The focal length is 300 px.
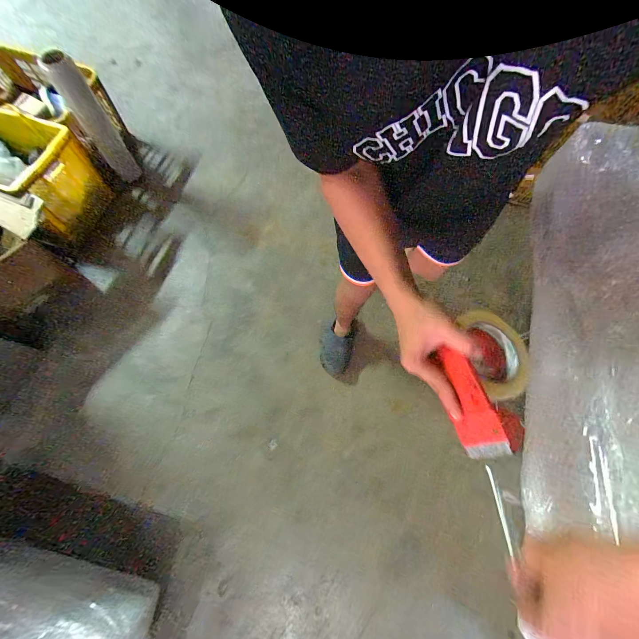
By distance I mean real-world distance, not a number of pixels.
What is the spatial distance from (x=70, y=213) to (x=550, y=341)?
5.108 feet

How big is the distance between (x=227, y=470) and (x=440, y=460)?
0.799m

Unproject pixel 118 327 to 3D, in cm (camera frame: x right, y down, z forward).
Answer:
(-82.9, 3.2, 125.2)

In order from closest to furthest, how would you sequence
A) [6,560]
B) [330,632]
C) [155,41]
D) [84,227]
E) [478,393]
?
[478,393] < [6,560] < [330,632] < [84,227] < [155,41]

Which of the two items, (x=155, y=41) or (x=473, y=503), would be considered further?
(x=155, y=41)

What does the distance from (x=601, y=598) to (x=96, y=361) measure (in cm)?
139.9

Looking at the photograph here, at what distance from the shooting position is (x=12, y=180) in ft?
3.372

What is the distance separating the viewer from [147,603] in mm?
828

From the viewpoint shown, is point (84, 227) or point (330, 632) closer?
point (330, 632)

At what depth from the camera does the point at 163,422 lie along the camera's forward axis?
3.792ft

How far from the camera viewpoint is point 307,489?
1.068 meters

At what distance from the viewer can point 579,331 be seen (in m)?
0.429

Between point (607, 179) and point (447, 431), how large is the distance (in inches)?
38.91

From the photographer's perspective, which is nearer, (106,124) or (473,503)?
(473,503)

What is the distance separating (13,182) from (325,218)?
1.130 m

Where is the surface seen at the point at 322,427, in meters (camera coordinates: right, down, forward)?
(0.011, 0.417, 1.172)

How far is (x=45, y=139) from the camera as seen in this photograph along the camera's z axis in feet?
3.887

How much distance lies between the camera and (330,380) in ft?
4.011

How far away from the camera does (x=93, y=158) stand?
1266 millimetres

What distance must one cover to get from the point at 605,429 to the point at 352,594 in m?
1.064

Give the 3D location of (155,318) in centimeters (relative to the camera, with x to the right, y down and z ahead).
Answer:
(-67.6, -0.3, 125.1)

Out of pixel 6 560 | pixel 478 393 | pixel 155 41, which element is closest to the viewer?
pixel 478 393

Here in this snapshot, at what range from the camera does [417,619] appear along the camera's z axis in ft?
3.312
